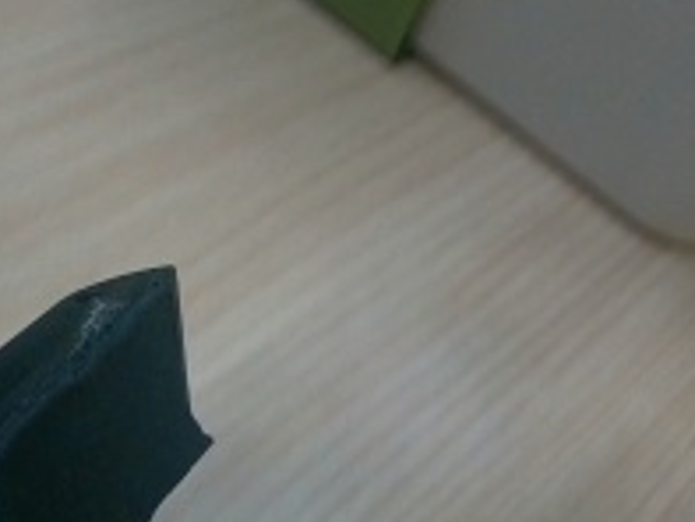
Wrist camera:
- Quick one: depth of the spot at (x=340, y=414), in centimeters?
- Somewhere near 15.6cm.
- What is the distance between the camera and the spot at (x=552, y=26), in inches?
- Roughly 6.6in from the viewpoint.
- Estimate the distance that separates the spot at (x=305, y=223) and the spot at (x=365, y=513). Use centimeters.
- roughly 7.4cm
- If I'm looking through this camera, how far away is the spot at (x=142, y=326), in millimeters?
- It's about 87mm away.
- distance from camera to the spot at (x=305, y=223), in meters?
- It's about 0.189m away.
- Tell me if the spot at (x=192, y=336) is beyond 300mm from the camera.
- no
